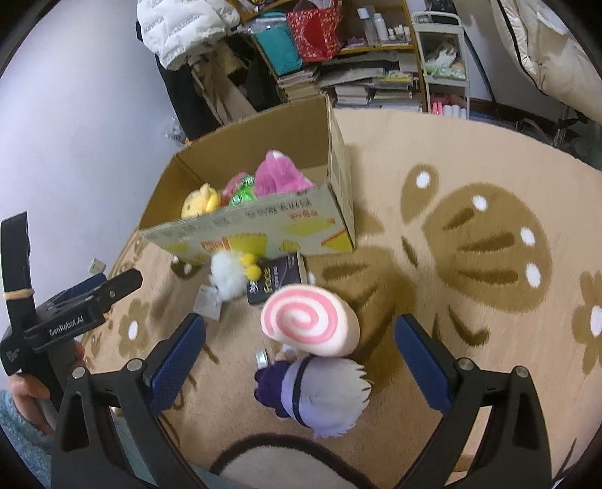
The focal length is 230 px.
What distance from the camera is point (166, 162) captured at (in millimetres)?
1129

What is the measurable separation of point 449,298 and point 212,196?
285 mm

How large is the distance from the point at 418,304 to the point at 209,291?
0.250 m

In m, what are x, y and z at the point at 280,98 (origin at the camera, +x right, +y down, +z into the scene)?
(-0.099, -0.784, 1.019)

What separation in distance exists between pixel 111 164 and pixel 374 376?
4.574 feet

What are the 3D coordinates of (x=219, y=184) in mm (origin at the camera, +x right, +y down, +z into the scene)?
(-134, -108, 360)

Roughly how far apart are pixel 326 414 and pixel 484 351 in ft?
0.484

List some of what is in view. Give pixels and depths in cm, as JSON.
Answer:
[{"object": "pink swirl cushion", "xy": [310, 320], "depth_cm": 17.4}, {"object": "purple-and-white plush", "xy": [320, 395], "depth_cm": 14.7}, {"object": "white fluffy toy", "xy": [230, 275], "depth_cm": 23.6}, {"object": "box", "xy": [263, 233], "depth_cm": 21.6}]

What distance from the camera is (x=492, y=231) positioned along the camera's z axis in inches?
7.25

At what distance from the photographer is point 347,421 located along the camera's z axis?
14.2 cm

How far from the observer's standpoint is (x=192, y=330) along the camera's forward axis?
0.092 meters

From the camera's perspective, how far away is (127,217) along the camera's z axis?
1038mm

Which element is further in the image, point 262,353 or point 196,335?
point 262,353

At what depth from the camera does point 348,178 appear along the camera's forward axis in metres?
0.264

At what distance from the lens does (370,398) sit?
0.168 metres

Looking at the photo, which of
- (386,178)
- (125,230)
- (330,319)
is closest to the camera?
(330,319)

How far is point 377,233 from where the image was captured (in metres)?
0.242

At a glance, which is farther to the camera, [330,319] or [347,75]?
[347,75]
